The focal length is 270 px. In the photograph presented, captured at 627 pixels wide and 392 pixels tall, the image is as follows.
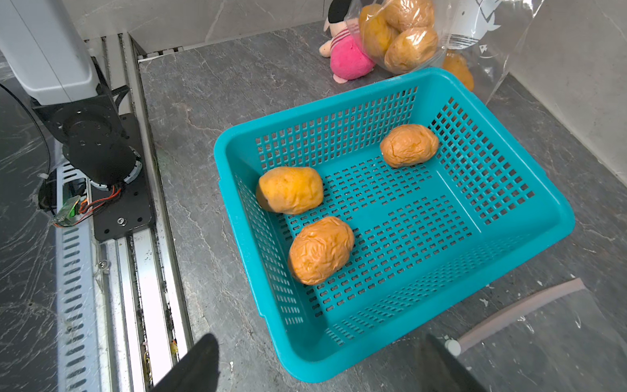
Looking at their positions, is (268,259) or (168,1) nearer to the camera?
(268,259)

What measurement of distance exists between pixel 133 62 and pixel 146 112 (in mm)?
125

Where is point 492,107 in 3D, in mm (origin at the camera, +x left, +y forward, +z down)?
(-346, 501, -159)

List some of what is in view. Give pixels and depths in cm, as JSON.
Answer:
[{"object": "counter", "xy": [243, 89], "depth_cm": 49.4}, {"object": "basket", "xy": [364, 351], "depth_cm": 22.2}]

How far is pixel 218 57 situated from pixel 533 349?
658 mm

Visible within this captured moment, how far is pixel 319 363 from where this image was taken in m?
0.216

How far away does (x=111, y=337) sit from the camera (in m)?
0.317

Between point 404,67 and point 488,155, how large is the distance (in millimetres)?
176

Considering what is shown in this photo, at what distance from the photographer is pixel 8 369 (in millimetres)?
296

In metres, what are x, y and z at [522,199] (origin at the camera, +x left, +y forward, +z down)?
(-0.264, 0.329, 0.004)

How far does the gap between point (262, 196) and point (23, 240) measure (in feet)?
1.005

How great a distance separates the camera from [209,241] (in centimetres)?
36.5

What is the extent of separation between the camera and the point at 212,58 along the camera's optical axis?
525mm

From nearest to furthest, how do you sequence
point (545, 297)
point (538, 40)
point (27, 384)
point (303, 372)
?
point (303, 372), point (27, 384), point (545, 297), point (538, 40)

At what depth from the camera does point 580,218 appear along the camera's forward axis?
0.405m

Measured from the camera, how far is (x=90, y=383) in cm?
29.4

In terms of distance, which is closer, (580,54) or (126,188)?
(126,188)

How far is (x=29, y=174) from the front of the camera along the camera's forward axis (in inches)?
15.58
